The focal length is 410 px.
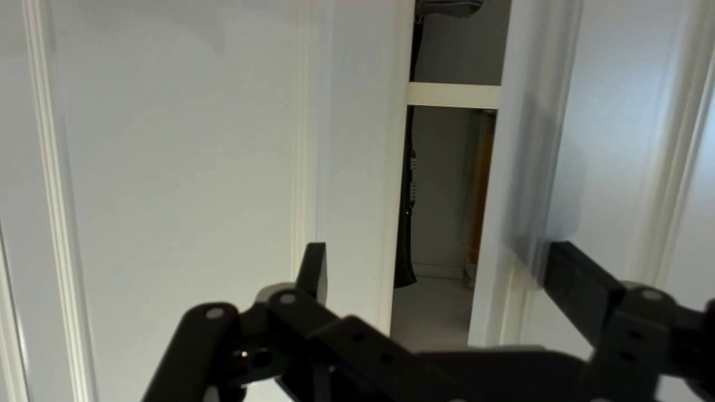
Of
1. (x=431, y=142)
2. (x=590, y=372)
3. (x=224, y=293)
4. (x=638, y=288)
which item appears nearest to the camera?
(x=590, y=372)

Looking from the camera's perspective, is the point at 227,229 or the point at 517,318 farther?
the point at 227,229

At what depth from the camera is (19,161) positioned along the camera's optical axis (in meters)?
0.361

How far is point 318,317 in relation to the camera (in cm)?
10.6

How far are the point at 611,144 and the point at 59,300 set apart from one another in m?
0.458

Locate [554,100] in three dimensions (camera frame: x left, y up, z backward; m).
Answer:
(-0.072, 0.039, -0.152)

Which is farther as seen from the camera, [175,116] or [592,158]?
[175,116]

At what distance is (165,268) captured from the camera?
0.365 m

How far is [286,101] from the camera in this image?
1.049ft

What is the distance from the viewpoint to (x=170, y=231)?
35.6 cm

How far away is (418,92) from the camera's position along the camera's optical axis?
1.149 ft

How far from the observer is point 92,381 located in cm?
40.2

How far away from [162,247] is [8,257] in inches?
6.22

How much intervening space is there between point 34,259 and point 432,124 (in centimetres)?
48.2

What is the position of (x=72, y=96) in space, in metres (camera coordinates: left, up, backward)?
(0.239, 0.089, -0.341)

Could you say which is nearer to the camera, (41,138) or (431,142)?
(41,138)

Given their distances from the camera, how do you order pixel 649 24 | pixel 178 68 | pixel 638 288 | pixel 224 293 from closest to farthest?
pixel 638 288 → pixel 649 24 → pixel 178 68 → pixel 224 293

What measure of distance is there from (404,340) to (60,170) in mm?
380

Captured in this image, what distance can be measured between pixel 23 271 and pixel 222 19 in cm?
30.3

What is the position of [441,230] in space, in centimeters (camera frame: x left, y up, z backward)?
(-12.2, -4.1, -61.8)

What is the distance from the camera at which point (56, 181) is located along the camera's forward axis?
0.360m

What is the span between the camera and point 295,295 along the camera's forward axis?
0.116 m

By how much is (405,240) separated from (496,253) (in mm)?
276
